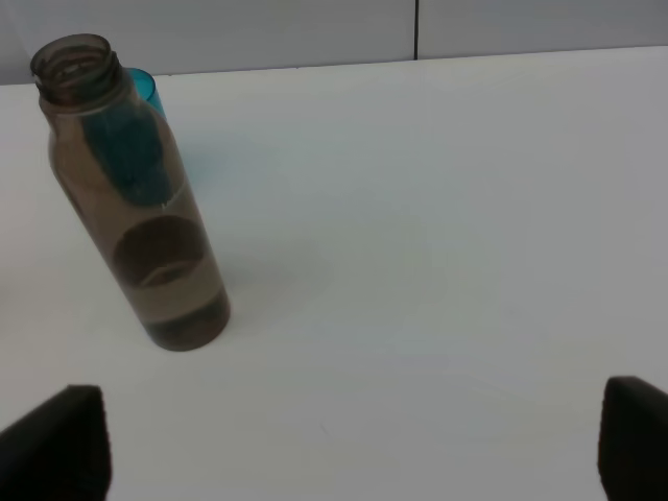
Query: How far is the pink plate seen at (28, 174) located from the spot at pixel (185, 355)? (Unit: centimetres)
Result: I'd need a view that shows the pink plate, and this one doesn't.
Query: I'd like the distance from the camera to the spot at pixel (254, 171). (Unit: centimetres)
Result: 54.6 centimeters
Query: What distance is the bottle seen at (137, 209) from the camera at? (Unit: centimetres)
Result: 32.7 centimeters
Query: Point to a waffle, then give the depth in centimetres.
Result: I don't see any waffle in this image.
